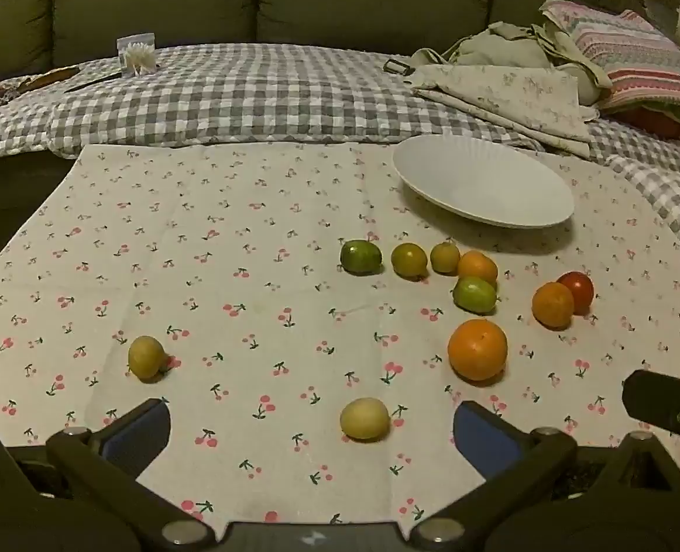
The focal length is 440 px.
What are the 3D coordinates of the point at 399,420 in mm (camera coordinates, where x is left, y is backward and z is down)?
(-38, -259, 89)

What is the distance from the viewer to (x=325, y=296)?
0.343m

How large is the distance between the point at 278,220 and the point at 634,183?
1.683 feet

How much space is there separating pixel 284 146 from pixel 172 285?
0.292 metres

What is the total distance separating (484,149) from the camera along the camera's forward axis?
534 mm

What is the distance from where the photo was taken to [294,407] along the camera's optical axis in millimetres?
265

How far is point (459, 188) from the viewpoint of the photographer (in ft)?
1.636

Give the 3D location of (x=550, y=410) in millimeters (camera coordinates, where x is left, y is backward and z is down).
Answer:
(-148, -268, 91)

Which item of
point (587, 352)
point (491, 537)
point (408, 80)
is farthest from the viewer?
point (408, 80)

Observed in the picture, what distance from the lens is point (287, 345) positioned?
1.000ft

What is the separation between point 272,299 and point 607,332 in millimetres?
293

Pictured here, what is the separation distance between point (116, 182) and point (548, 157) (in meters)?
0.594

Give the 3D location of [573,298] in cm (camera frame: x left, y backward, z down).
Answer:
(-19.5, -32.6, 1.6)

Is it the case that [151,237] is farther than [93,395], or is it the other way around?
[151,237]

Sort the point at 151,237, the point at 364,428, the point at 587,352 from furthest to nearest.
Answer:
the point at 151,237 → the point at 587,352 → the point at 364,428

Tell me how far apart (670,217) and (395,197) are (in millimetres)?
385

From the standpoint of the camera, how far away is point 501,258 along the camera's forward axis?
402mm

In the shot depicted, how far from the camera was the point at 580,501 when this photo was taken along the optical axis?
0.061 m

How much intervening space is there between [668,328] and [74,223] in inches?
24.50

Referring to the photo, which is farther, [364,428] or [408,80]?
[408,80]

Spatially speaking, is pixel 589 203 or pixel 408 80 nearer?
pixel 589 203

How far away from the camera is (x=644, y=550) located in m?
0.045

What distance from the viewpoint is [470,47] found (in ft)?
2.789
